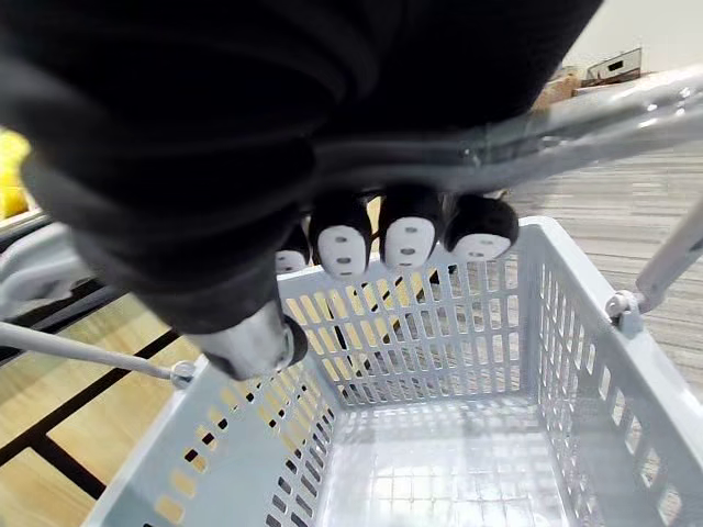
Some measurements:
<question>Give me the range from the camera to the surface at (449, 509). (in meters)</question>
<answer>0.297</answer>
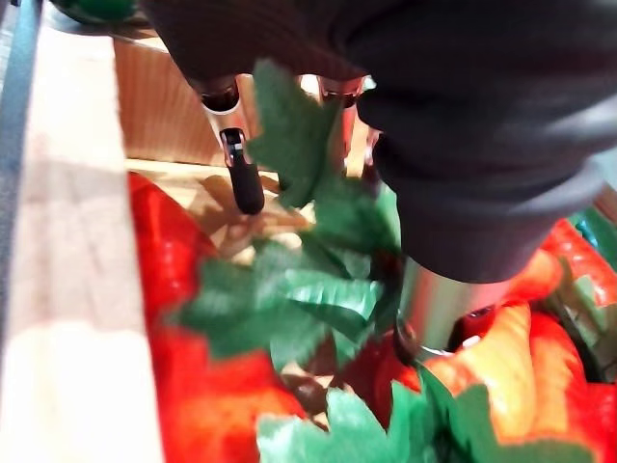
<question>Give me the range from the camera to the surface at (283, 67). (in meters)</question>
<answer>0.088</answer>
